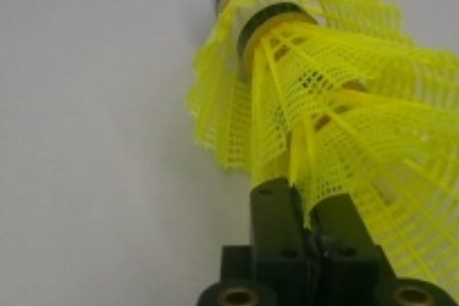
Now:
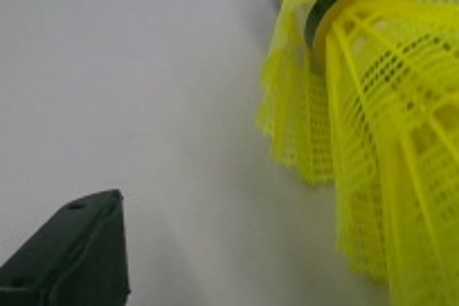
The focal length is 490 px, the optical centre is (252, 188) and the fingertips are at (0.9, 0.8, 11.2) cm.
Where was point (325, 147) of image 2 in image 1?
[240, 141]
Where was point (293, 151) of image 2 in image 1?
[213, 138]
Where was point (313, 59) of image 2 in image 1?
[242, 68]
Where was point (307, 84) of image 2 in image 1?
[232, 88]
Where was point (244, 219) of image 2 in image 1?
[165, 188]
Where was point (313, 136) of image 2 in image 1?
[232, 131]
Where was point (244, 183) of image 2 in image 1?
[168, 158]
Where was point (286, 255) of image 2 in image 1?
[198, 220]
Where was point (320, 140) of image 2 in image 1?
[238, 135]
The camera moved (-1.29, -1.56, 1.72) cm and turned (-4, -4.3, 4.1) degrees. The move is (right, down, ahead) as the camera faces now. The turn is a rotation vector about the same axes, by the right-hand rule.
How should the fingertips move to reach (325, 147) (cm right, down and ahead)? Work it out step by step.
In image 1: (240, 141)
Lens distortion: small
Corrected for the turn = (240, 141) rotated by (4, 4.3, -4.1) degrees = (272, 106)
Disparity in x = 272 - 325 = -53 px
Pixels from centre = 272 - 252 = 20 px
Depth = (focal length * move right - pixels from centre * move ahead) / disparity = (490 * (-1.29) - 20 * 1.72) / (-53) = (-632.1 - 34.4) / (-53) = -666.5 / (-53) = 12.6 cm
Right of the camera = (x - centre x) * depth / focal length = (325 - 252) * 12.6 / 490 = 1.9 cm
Down from the camera = (y - centre y) * depth / focal length = (147 - 188) * 12.6 / 490 = -1.1 cm
Offset = (right, down, depth) - fingertips = (1.9, -1.1, 12.6) - (0.9, 0.8, 11.2) = (1.0, -1.9, 1.4) cm
Between the fingers? no
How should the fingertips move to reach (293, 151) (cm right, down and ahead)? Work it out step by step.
In image 1: (213, 138)
Lens distortion: small
Corrected for the turn = (213, 138) rotated by (4, 4.3, -4.1) degrees = (245, 105)
Disparity in x = 245 - 293 = -48 px
Pixels from centre = 245 - 252 = -7 px
Depth = (focal length * move right - pixels from centre * move ahead) / disparity = (490 * (-1.29) - (-7) * 1.72) / (-48) = (-632.1 - (-12.04)) / (-48) = -620.06 / (-48) = 12.9 cm
Right of the camera = (x - centre x) * depth / focal length = (293 - 252) * 12.9 / 490 = 1.1 cm
Down from the camera = (y - centre y) * depth / focal length = (151 - 188) * 12.9 / 490 = -1.0 cm
Offset = (right, down, depth) - fingertips = (1.1, -1.0, 12.9) - (0.9, 0.8, 11.2) = (0.2, -1.8, 1.7) cm
Between the fingers? no
